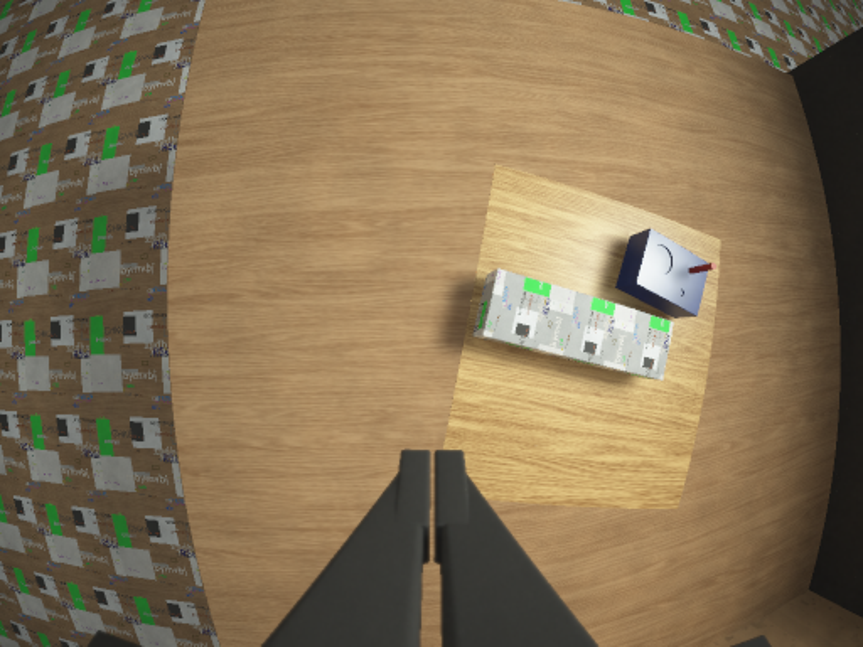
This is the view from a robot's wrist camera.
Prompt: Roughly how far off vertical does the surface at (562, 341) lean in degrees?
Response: 90°

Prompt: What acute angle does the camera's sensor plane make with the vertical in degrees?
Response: 83°

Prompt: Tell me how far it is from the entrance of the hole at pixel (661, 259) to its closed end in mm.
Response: 4 mm

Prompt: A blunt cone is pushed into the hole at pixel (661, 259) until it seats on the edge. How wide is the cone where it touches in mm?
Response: 33 mm

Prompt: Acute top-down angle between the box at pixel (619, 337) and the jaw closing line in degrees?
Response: 13°

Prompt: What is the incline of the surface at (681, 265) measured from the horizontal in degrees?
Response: 3°

